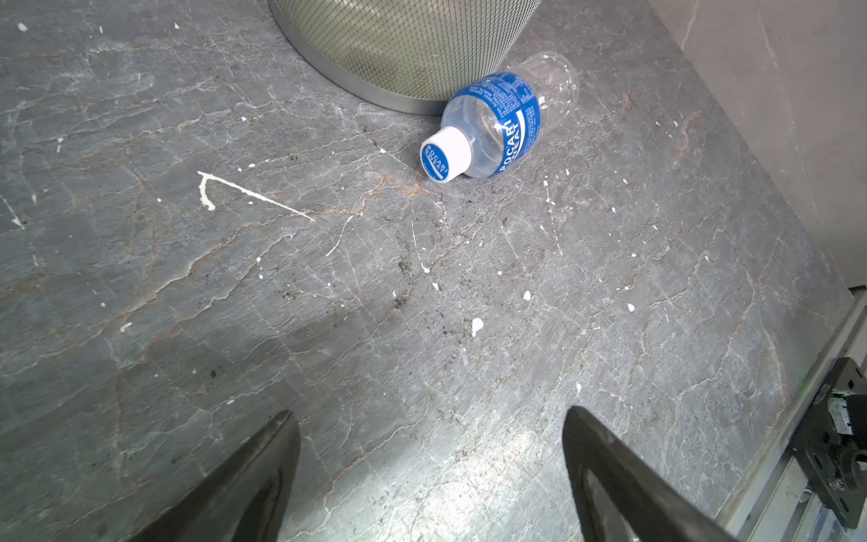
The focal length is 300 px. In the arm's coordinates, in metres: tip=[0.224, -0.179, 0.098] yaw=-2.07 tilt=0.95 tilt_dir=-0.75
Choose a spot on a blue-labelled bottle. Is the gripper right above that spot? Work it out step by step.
Blue-labelled bottle: pixel (501, 111)
Going straight down, the gripper lands at: (377, 422)
Gap right in the picture ≈ 0.057 m
Gap up in the picture ≈ 0.173 m
Picture right, in the arm's axes = (cos(yaw), sin(yaw)) = (cos(-2.07), sin(-2.07)) = (-0.479, -0.878)
Picture up, in the arm's axes = (-sin(yaw), cos(yaw)) = (0.878, -0.479)
Move = gap right × picture right + gap up × picture up = 0.057 × (-0.479, -0.878) + 0.173 × (0.878, -0.479) = (0.125, -0.133) m
Target = tip + move = (0.224, -0.179) + (0.125, -0.133) = (0.349, -0.312) m
Length of the move = √(0.125² + (-0.133)²) = 0.183 m
Lined up (within 0.02 m)? 0.183 ≥ 0.02, so no
